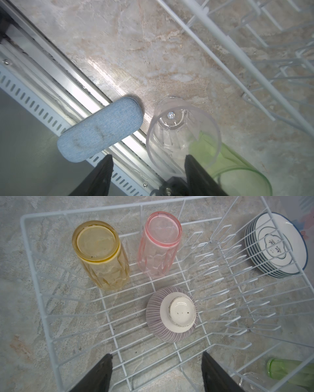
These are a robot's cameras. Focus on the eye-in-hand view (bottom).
will need to grip the pink tumbler at (159, 243), how wide is it

I'd say 2.6 in.

The pink tumbler at (159, 243) — depth?

6.8 in.

